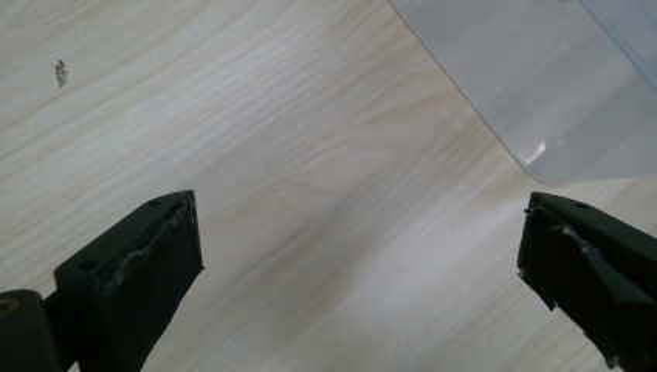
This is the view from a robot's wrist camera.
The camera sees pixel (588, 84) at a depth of 0.21m.
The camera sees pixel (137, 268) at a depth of 0.07m.
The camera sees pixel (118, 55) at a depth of 0.19m.
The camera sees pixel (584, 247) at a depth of 0.07m.
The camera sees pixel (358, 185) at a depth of 0.19m.
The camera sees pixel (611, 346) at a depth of 0.06m.
